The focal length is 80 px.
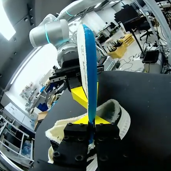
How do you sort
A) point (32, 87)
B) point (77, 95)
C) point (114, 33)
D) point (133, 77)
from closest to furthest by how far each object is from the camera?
point (77, 95)
point (133, 77)
point (32, 87)
point (114, 33)

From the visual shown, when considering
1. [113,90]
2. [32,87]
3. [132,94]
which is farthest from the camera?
[32,87]

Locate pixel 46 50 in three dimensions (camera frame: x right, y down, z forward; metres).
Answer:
(-2.243, -1.972, 3.982)

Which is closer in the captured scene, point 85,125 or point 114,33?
point 85,125

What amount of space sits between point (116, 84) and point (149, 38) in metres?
2.401

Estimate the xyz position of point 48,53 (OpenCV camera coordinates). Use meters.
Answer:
(-2.074, -1.791, 4.071)

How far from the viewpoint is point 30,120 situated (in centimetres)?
322.2

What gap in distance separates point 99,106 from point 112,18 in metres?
7.018

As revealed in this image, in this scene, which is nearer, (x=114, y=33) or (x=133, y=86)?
(x=133, y=86)

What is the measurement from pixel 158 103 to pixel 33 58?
16.388 ft

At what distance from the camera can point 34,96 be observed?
398.5 centimetres

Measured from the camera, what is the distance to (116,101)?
6.03 inches

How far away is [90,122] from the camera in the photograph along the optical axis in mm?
92

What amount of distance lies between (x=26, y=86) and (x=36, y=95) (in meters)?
0.804

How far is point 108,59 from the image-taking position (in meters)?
1.721

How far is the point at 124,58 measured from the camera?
181.7 centimetres

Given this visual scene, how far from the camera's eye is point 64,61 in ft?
0.616

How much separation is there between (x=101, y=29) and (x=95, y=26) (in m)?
0.452

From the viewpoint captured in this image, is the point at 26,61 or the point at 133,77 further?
the point at 26,61

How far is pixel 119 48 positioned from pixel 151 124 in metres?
2.222

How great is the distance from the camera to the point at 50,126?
40.8cm

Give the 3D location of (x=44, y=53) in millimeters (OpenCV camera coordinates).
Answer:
(-2294, -1767, 4000)

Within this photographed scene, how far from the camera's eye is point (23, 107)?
11.548 ft
